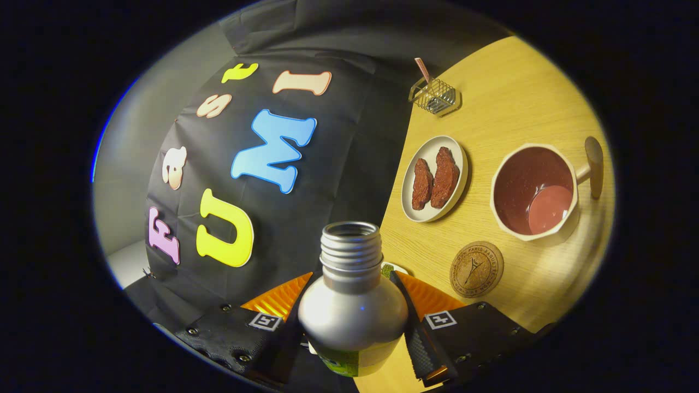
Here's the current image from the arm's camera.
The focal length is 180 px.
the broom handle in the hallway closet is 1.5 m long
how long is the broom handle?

1.5 m

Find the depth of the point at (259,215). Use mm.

Along the camera's viewing axis, the point at (259,215) is 560 millimetres out.

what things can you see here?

metal bottle, plate, mug, coaster, small wire basket, colorful letters

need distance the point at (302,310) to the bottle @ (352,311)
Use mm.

The point at (302,310) and the bottle @ (352,311) sit about 31 millimetres from each other.

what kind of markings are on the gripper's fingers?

they have small black and white square tags on them.

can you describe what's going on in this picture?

a gripper with orange fingers is at a silver bottle, with a wooden table holding a plate, a mug and a coaster on one side and colorful letters on black cloth on the other.

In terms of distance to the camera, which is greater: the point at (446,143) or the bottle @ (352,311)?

When the point at (446,143) and the bottle @ (352,311) are compared by camera distance, the farther is the point at (446,143).

